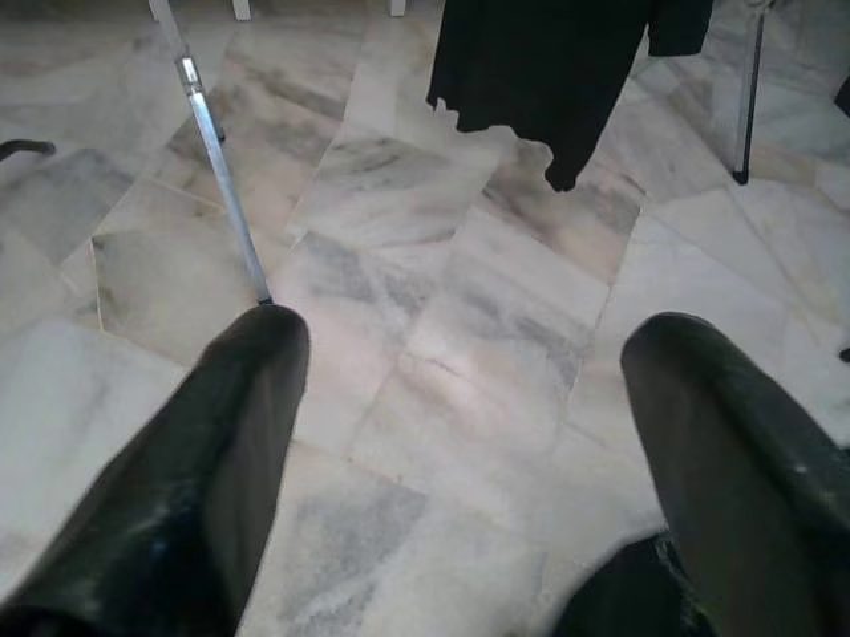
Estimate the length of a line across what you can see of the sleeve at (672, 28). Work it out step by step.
Physical size ≈ 6.9 cm
Edges: (650, 28), (707, 28)
Apparent size = 707 - 650 = 57 px
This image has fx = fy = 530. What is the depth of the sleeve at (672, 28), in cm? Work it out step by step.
Distance from the camera = focal length · physical size / apparent size = 530 · 6.9 / 57 = 64.2 cm
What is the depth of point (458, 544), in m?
0.688
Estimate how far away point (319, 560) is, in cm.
66.2
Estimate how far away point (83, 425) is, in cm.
71.6
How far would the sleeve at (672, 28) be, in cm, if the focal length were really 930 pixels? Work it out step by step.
Distance from the camera = focal length · physical size / apparent size = 930 · 6.9 / 57 = 112.6 cm
